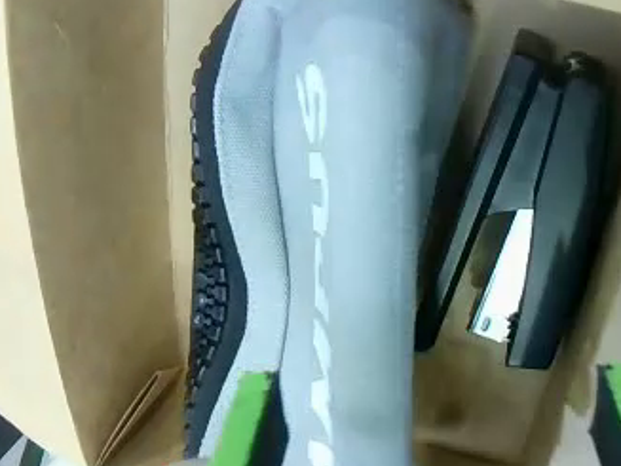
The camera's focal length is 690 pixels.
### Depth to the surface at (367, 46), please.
Approximately 15.8cm

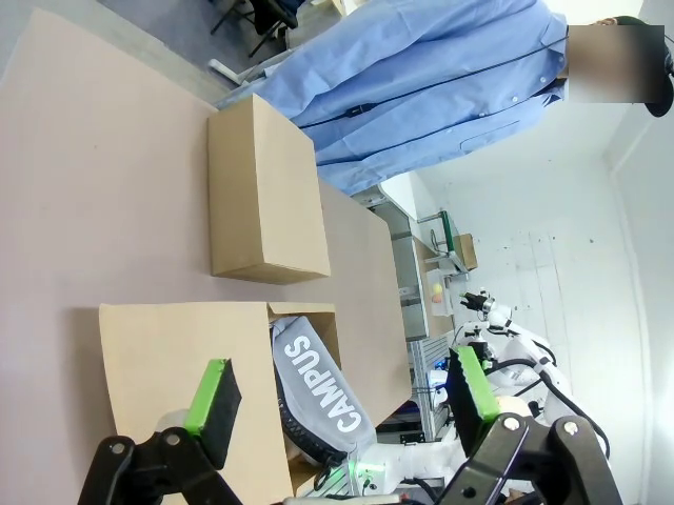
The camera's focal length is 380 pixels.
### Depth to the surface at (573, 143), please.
Approximately 320.6cm

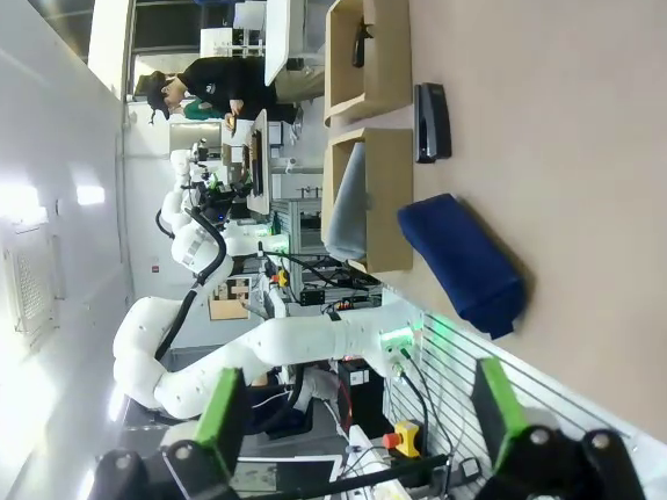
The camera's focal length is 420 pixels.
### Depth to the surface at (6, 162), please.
Approximately 214.8cm

